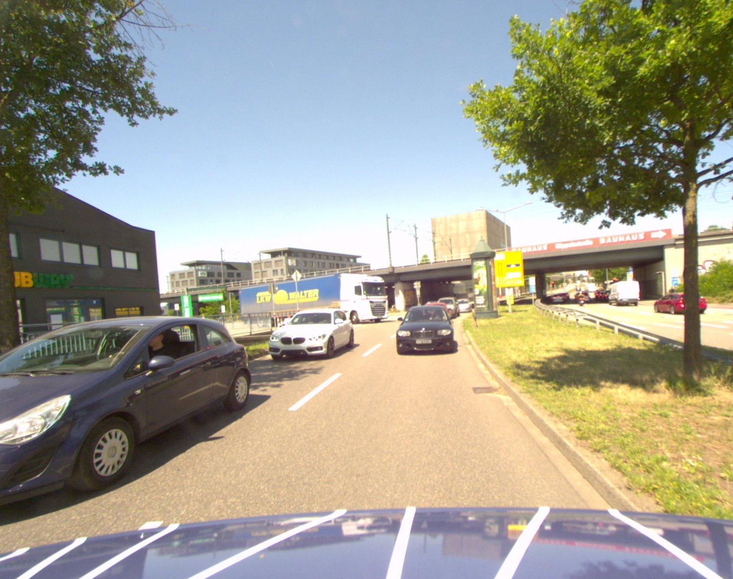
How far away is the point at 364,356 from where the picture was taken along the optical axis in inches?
487

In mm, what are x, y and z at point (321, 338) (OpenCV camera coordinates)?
(-1176, 1384, 11275)

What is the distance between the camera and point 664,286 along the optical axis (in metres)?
40.3

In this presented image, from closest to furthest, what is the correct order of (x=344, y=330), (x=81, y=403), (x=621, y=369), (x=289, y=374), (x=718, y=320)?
(x=81, y=403) → (x=621, y=369) → (x=289, y=374) → (x=344, y=330) → (x=718, y=320)

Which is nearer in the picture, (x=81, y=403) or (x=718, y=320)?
(x=81, y=403)

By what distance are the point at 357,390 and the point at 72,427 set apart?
4775mm

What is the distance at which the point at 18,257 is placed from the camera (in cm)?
1916

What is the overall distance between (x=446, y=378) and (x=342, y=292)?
2383 cm

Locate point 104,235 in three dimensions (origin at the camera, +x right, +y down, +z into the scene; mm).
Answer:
(-14308, -2923, 24135)

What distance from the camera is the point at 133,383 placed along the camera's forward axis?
422cm

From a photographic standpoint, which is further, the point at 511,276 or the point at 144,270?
the point at 511,276

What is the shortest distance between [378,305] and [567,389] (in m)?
24.3

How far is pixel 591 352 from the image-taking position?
1002cm

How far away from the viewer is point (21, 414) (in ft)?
11.2

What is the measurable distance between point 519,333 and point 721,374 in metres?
9.40

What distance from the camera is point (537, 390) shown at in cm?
611

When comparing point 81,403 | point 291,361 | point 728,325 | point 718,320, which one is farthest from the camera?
point 718,320

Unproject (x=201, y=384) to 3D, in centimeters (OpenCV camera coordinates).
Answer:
(-199, 119, 512)

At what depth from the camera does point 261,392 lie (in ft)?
26.4

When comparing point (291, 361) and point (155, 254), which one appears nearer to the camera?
point (291, 361)

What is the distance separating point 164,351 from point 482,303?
22.1 metres

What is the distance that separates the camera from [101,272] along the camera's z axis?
2358 cm

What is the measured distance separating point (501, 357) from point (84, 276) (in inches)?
871
